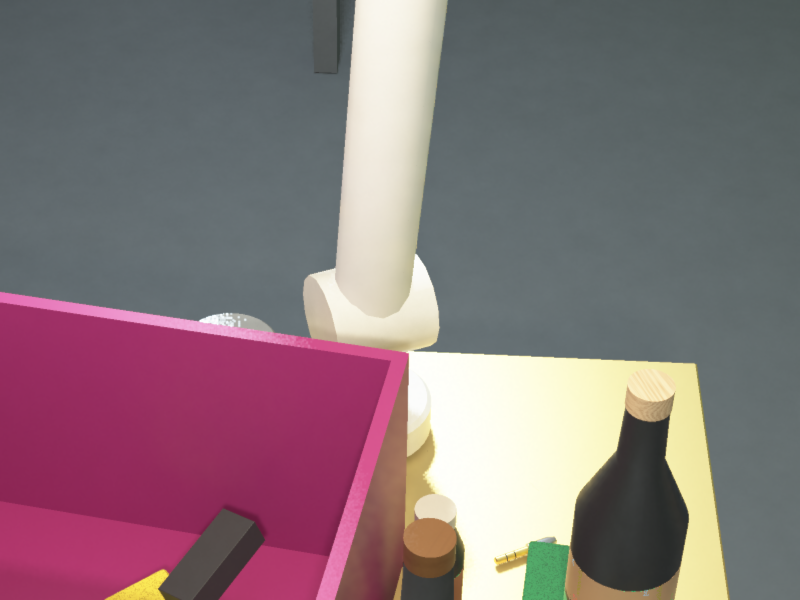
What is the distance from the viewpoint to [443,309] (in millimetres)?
2615

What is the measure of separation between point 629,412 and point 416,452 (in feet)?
1.304

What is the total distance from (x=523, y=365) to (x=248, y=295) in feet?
3.939

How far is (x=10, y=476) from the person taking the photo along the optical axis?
1.322 m

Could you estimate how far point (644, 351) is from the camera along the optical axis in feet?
8.351

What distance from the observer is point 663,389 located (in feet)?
3.352

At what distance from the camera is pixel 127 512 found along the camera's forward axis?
4.334ft

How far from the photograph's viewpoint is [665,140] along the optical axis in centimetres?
299.4

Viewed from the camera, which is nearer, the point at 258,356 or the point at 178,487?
the point at 258,356

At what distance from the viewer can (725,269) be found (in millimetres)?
2706

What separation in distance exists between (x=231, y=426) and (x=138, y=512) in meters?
0.140

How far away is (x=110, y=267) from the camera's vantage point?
2.682m

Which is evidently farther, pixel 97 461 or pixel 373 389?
pixel 97 461

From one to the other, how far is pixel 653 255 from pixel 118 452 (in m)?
1.599

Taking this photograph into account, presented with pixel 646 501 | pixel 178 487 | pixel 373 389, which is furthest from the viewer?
pixel 178 487

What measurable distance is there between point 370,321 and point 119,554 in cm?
27.1

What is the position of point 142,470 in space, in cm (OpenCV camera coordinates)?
(-20.1, 13.3, 128.6)

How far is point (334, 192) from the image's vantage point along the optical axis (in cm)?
285.3

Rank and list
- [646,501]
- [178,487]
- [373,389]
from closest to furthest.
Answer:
[646,501] < [373,389] < [178,487]

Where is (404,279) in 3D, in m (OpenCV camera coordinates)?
(0.004, -0.016, 1.283)

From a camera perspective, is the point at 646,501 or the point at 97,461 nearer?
the point at 646,501

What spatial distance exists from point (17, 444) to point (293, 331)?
1280 mm

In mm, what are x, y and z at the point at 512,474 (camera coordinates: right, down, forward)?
(94, 146, 1382)
